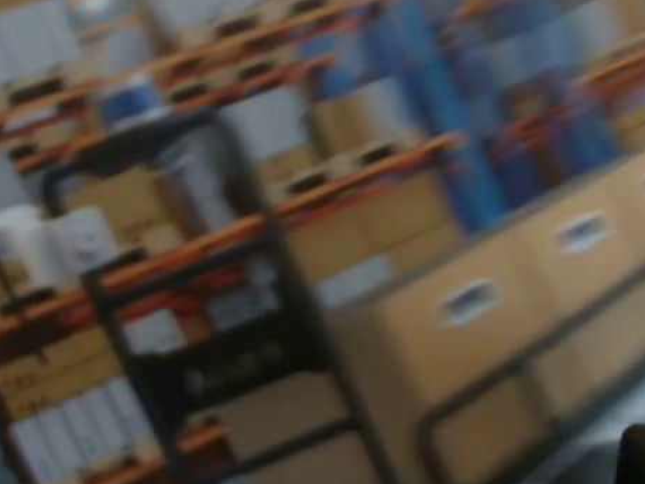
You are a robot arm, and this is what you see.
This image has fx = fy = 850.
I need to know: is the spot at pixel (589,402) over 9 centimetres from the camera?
yep

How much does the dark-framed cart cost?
Can't tell from the photo.

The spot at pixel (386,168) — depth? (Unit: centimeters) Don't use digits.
thirteen centimetres

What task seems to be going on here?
Boxes seem to be being moved or stored on carts in a warehouse.

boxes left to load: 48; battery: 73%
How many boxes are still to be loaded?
There are 48 boxes left to load.

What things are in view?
Orange shelving, cardboard boxes, dark-framed cart, white and blue items

